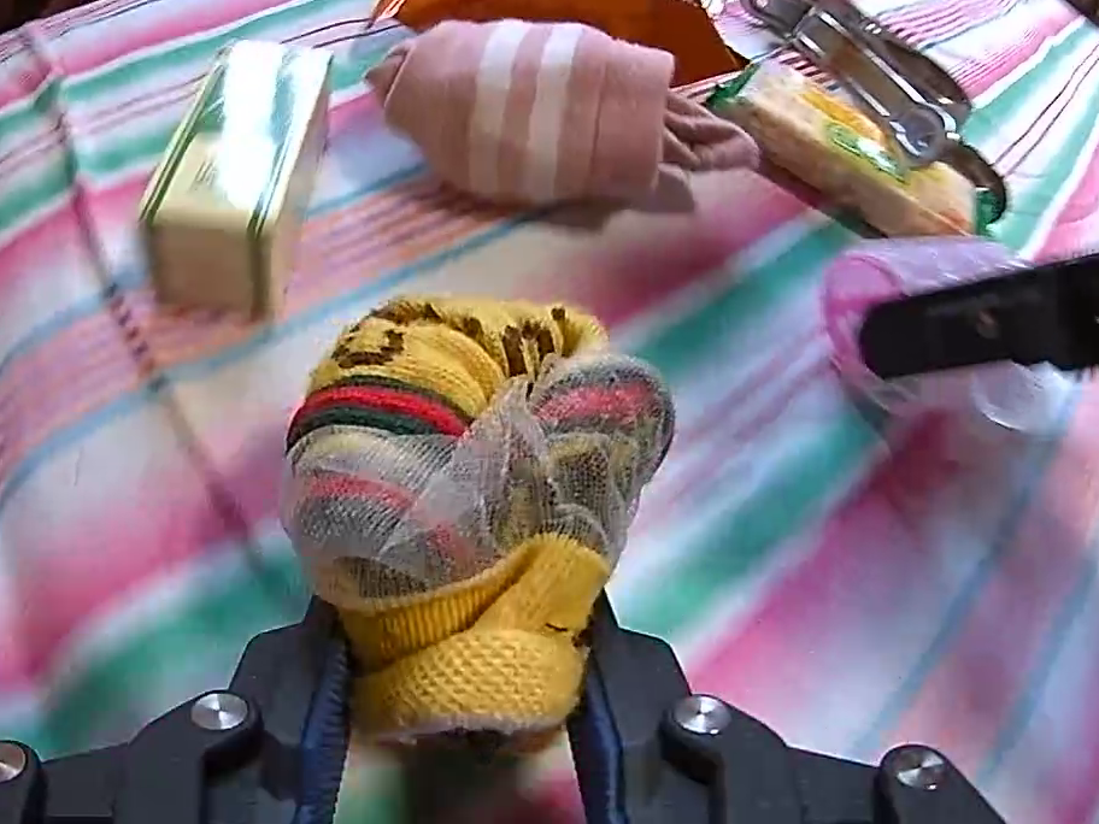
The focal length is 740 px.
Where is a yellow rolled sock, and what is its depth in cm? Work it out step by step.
Position in the image: (475, 488)
Edge pixels: (285, 455), (613, 572)
Size in pixels = √((613 − 285)² + (572 − 455)²) = 348 px
Real size ≈ 4.7 cm
Depth = focal length × real size ÷ size in pixels = 740 × 4.7 ÷ 348 = 10.0 cm
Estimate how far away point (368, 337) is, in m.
0.106
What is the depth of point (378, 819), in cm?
10.7
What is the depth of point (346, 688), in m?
0.093
